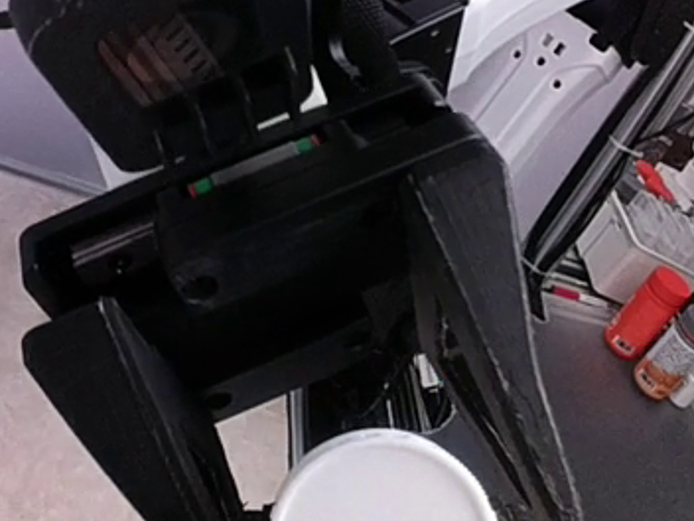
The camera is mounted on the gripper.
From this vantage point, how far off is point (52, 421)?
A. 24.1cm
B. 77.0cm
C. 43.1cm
C.
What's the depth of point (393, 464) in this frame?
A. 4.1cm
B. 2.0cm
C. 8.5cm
C.
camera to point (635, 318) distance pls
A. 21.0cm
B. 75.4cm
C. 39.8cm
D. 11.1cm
B.
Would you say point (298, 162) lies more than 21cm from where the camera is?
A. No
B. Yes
A.
